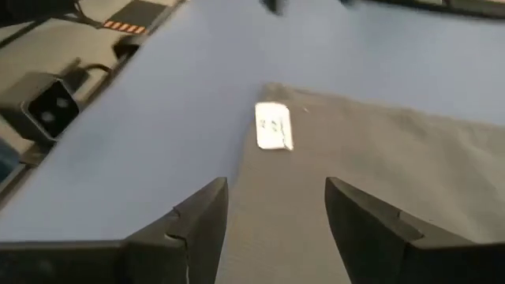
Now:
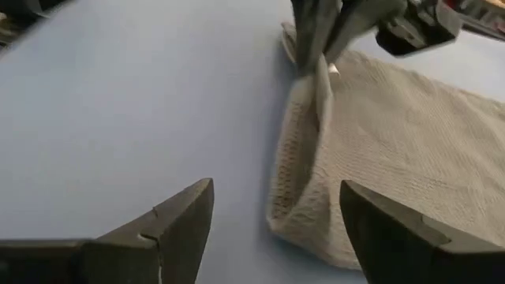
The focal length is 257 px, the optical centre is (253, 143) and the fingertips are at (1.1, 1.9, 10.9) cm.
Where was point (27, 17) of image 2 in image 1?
[48, 143]
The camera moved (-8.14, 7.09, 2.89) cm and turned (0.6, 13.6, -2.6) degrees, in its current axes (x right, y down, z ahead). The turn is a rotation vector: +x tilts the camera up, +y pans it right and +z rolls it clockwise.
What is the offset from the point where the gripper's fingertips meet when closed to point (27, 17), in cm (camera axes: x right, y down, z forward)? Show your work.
Match in image 1: (48, 143)
Lens distortion: small
With the camera's turn undone = (48, 143) rotated by (-0.6, -13.6, 2.6) degrees = (-78, 133)
Parallax in y = 133 - 17 = 116 px
Pixels from centre = 133 - 143 = -10 px
Depth = (focal length * move down - pixels from centre * move ahead) / parallax = (257 * 7.09 - (-10) * 2.89) / 116 = (1822.13 - (-28.9)) / 116 = 1851.03 / 116 = 16.0 cm
Right of the camera ~ -14.3 cm
Down from the camera ~ -7.9 cm
Offset = (right, down, depth) - fingertips = (-14.3, -7.9, 16.0) - (1.1, 1.9, 10.9) = (-15.4, -9.8, 5.1) cm
Would closing now pinch that exact spot? no
